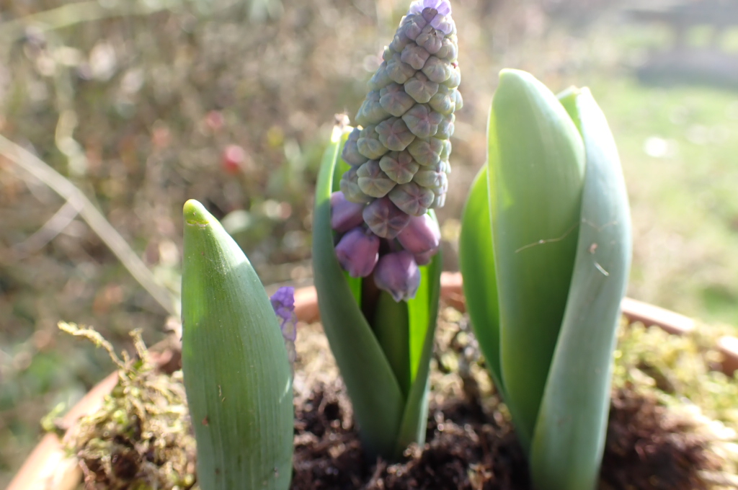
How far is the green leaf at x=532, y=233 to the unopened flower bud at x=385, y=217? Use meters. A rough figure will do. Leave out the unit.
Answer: 0.02
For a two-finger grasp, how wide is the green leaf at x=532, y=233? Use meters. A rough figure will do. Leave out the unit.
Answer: 0.01
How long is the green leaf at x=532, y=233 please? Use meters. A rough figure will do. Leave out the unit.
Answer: 0.05
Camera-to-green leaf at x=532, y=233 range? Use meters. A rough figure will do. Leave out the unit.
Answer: 0.11
